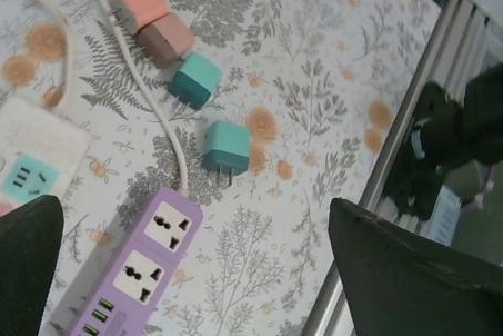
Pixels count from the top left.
fingers to the blue outlet located at column 30, row 178 how far
Report lengths in m. Round it. Answer: 0.24 m
fingertips to the purple power strip under 0.1 m? (yes/no) Answer: no
